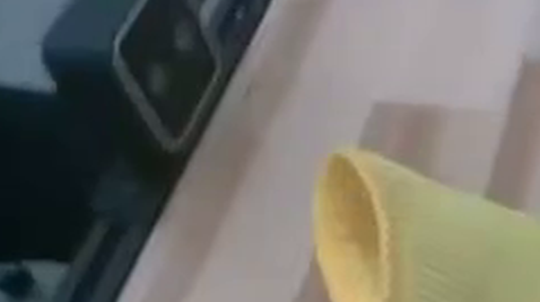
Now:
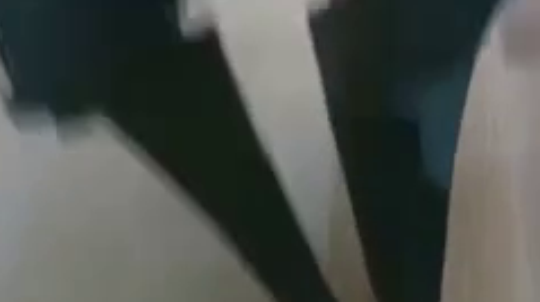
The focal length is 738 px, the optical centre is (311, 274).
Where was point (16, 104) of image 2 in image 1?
moved
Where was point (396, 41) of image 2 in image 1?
out of view
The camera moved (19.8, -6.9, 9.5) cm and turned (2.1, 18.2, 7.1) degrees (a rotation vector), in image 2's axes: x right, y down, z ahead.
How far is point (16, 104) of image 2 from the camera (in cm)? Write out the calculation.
In image 1: it moved, so can't triangulate
Depth ≈ 9.8 cm
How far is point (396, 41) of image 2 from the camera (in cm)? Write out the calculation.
In image 1: out of view, so can't triangulate
Depth ≈ 11.3 cm
